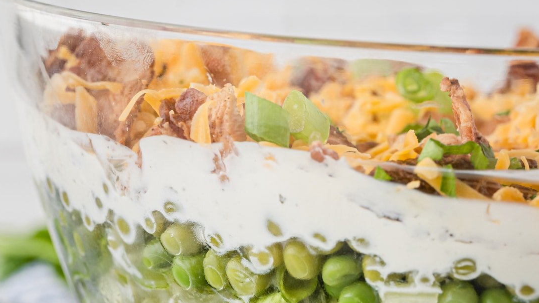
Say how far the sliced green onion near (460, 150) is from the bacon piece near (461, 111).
About 3.1 centimeters
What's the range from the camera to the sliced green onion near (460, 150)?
About 27.1 centimeters
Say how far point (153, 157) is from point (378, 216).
About 5.4 centimeters
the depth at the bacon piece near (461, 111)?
About 30.0 centimeters
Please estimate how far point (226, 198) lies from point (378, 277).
About 3.7 centimeters
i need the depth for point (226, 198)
About 28.2 centimeters
